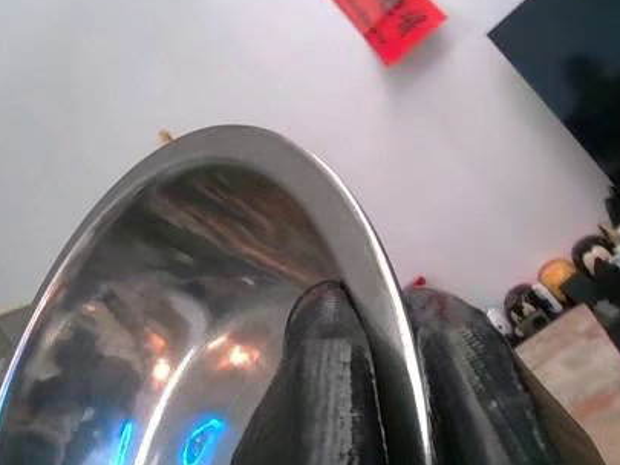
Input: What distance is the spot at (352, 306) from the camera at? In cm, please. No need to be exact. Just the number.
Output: 8
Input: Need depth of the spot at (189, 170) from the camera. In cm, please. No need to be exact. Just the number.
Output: 14
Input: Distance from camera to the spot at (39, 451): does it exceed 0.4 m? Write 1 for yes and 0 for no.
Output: 0
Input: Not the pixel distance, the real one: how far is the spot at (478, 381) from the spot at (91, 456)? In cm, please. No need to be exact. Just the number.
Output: 16
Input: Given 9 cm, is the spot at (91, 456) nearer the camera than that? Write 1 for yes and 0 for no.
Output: 0
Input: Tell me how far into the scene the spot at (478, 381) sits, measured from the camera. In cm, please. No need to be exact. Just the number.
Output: 7
